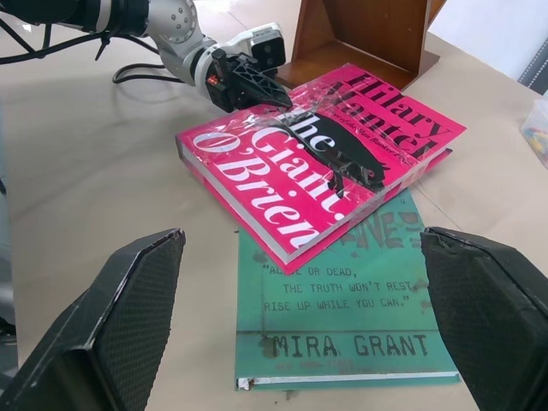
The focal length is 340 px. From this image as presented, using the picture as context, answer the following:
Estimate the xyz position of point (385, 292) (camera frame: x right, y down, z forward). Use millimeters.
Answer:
(93, 70, 269)

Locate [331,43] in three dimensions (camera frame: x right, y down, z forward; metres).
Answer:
(0.105, -0.273, 0.568)

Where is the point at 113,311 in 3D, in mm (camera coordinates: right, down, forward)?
(-29, 20, 62)

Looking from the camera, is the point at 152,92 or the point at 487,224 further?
the point at 152,92

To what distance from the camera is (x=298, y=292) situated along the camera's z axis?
0.262m

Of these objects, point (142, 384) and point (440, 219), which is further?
point (440, 219)

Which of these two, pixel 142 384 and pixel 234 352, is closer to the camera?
pixel 142 384

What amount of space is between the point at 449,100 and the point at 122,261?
0.563m

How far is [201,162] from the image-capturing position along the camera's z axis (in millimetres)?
299

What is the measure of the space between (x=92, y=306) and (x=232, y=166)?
0.241 meters

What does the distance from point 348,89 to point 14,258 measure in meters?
0.368

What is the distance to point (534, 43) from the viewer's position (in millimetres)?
698

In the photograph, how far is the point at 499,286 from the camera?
65 mm

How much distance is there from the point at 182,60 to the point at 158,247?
36.5 centimetres

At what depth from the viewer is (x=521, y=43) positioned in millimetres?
716

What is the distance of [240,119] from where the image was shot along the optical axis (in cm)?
33.8

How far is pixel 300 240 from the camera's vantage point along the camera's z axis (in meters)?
0.257

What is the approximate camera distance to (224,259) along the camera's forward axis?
0.294 meters

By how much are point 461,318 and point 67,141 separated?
405mm

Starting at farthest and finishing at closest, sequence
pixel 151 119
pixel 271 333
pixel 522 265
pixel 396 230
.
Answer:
pixel 151 119, pixel 396 230, pixel 271 333, pixel 522 265

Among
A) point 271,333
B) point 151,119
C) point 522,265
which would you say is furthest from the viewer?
point 151,119

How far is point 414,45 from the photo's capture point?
462mm

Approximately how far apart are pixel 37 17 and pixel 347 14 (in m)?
0.388
